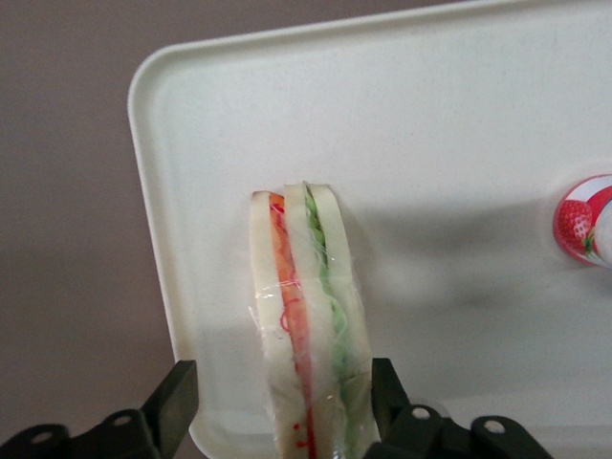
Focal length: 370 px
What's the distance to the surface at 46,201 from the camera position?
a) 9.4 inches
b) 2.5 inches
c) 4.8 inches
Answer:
a) 9.4 inches
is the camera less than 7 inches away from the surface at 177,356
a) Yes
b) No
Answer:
b) No
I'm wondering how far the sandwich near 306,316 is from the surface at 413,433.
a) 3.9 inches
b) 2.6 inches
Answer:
b) 2.6 inches
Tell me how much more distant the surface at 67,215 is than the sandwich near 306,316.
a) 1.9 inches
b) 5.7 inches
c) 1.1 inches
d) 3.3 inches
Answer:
d) 3.3 inches
